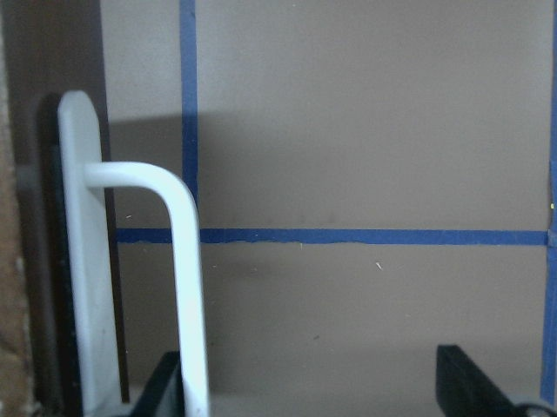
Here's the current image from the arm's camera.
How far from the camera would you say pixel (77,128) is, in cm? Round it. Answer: 13 centimeters
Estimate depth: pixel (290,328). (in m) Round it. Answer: 0.27 meters
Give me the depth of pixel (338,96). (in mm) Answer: 260 millimeters
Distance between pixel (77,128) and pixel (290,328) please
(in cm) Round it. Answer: 19 centimeters
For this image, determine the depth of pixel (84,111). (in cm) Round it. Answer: 13 centimeters
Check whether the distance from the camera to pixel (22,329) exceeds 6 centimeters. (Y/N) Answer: Y
